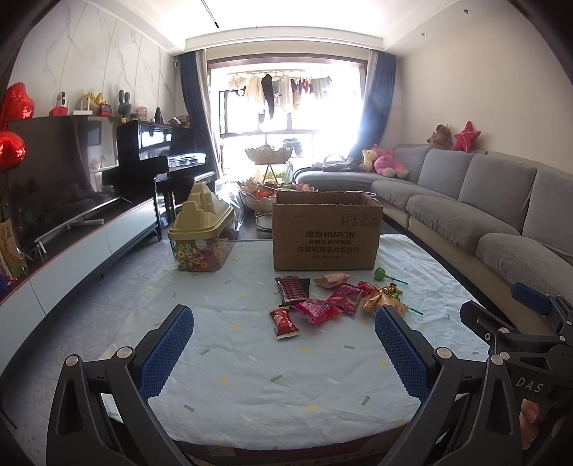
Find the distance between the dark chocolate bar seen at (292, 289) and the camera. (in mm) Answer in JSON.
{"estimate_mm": 393}
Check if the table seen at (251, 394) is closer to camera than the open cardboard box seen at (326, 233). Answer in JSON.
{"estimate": true}
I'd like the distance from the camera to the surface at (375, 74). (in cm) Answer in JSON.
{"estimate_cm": 216.9}
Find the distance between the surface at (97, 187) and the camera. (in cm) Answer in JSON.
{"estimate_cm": 128.8}
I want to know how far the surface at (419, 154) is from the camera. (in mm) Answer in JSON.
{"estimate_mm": 2011}
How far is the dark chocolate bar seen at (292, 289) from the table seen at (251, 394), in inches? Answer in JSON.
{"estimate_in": 8.3}
